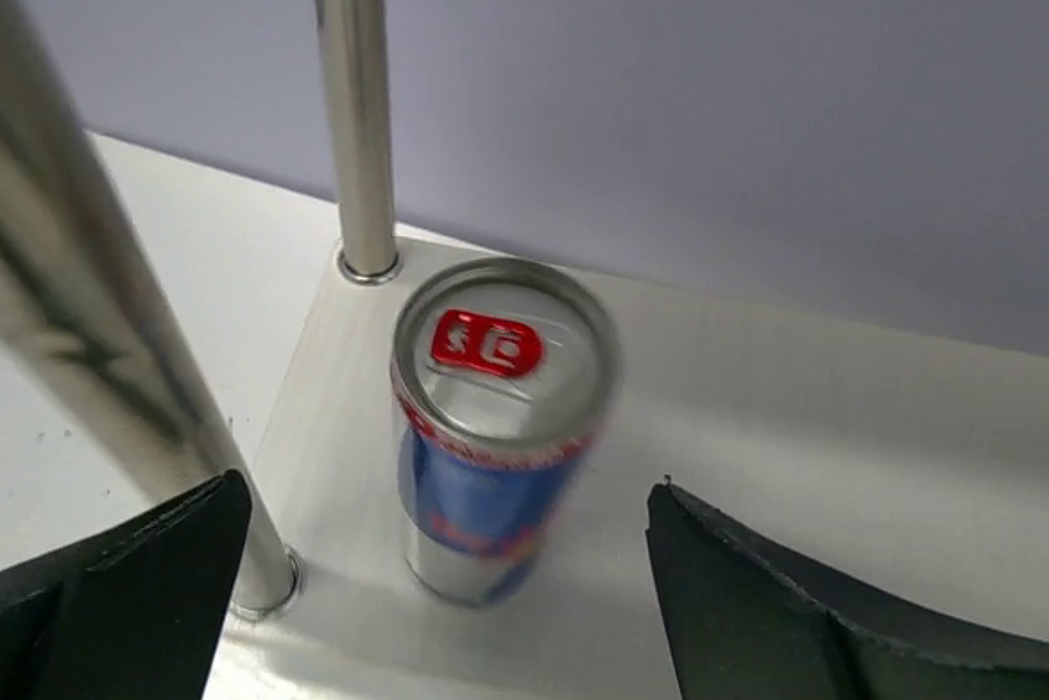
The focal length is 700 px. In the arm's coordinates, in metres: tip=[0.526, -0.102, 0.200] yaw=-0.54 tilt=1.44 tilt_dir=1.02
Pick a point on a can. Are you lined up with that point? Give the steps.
Can: at (505, 350)
Going straight down, the gripper lands at: (423, 635)
Error right in the image ≈ 0.012 m
Error up in the image ≈ 0.029 m
Image right, in the arm's axes = (cos(yaw), sin(yaw)) = (cos(-0.54), sin(-0.54)) = (0.858, -0.514)
Image up, in the arm's axes = (-sin(yaw), cos(yaw)) = (0.514, 0.858)
Move = error right × image right + error up × image up = 0.012 × (0.858, -0.514) + 0.029 × (0.514, 0.858) = (0.025, 0.019) m
Target = tip + move = (0.526, -0.102) + (0.025, 0.019) = (0.551, -0.083) m
Length of the move = √(0.025² + 0.019²) = 0.031 m
Lined up (within 0.02 m)? 0.031 ≥ 0.02, so no
